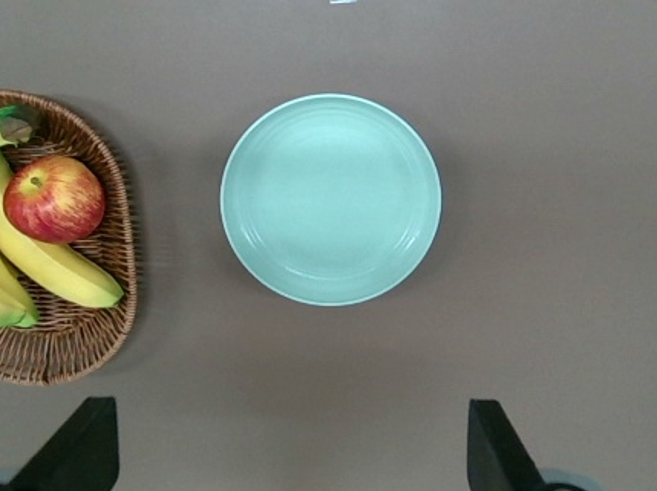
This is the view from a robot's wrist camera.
Determine if the end effector, advanced 200 millimetres along its pointing direction, would still be short of the red apple at (54, 196). Format: JSON
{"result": true}
Determine if the end effector, advanced 1000 millimetres along its pointing direction, would still be short of the mint-green plate at (330, 196). Format: JSON
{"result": false}
State the up/down offset of the red apple at (54, 196) from the gripper's pointing line in the gripper's frame. (Unit: mm) Format: JSON Count down as positive.
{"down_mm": -27}
The gripper needs to line up with the red apple at (54, 196); what side-to-side move does that take, in mm? Format: JSON Positive means right.
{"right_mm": -215}
